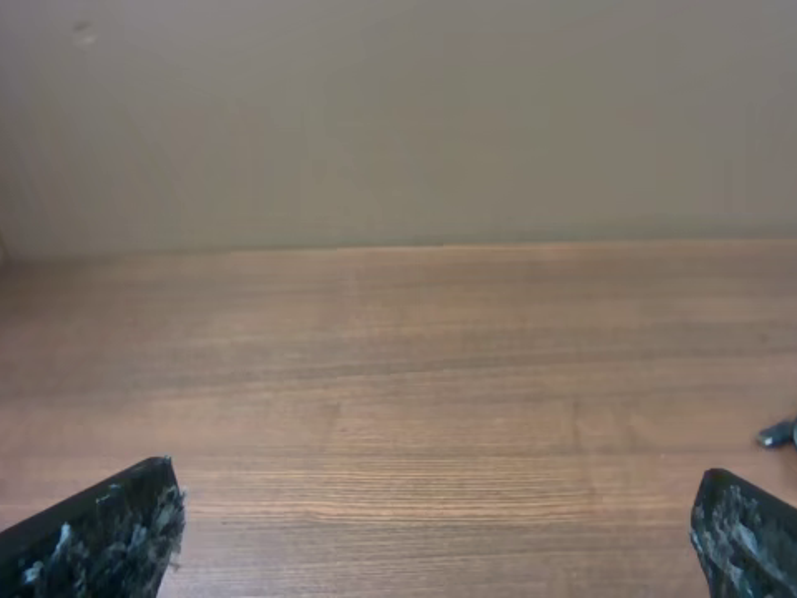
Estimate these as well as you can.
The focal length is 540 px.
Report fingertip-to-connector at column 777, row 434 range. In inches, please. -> About 13 in
